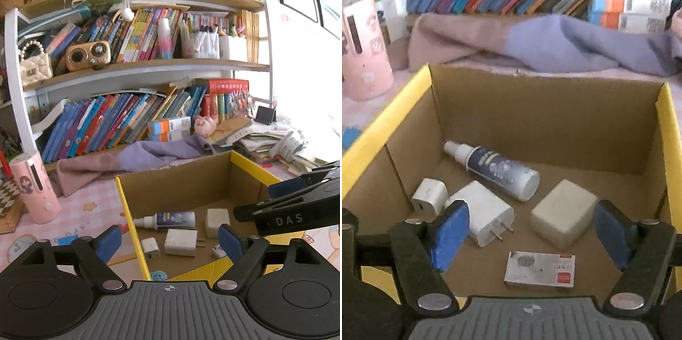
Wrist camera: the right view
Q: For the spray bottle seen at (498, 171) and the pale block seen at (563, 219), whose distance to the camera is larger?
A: The spray bottle.
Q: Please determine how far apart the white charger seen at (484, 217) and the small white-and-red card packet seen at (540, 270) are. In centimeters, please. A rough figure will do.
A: 7 centimeters.
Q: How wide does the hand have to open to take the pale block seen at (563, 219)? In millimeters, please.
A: 60 millimeters.
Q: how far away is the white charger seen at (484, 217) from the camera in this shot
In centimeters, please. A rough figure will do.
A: 28 centimeters.
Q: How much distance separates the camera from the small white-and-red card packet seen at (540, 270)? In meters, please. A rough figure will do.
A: 0.25 meters.
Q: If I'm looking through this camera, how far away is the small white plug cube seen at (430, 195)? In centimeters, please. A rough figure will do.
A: 30 centimeters.
